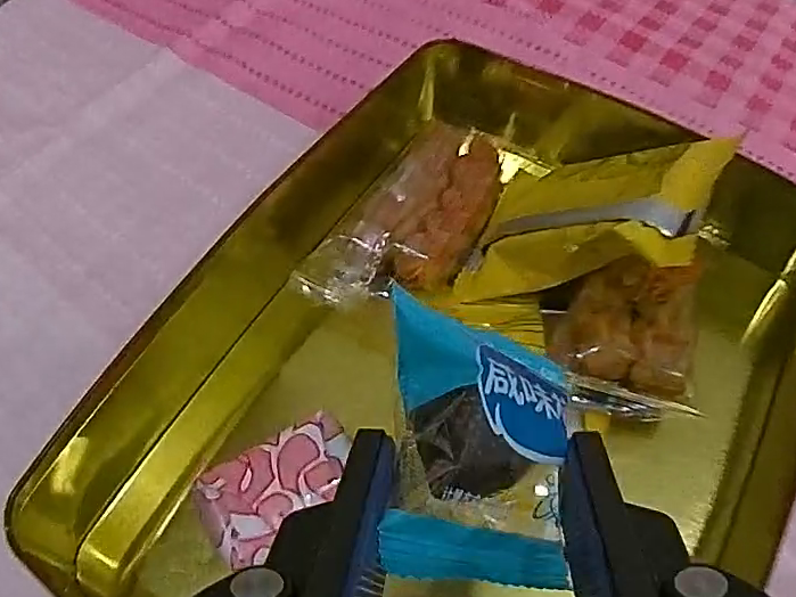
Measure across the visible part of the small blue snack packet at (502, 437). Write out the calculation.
Real size ≈ 2.8 cm
Edge pixels: (399, 433), (567, 441)
Size in pixels = √((567 - 399)² + (441 - 433)²) = 168 px
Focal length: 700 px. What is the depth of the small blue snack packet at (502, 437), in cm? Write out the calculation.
Depth = focal length × real size / size in pixels = 700 × 2.8 / 168 = 11.7 cm
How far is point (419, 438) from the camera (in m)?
0.115
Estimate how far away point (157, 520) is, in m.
0.193
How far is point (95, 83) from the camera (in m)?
0.315
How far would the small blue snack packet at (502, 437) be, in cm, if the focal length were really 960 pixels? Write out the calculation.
Depth = focal length × real size / size in pixels = 960 × 2.8 / 168 = 16.0 cm
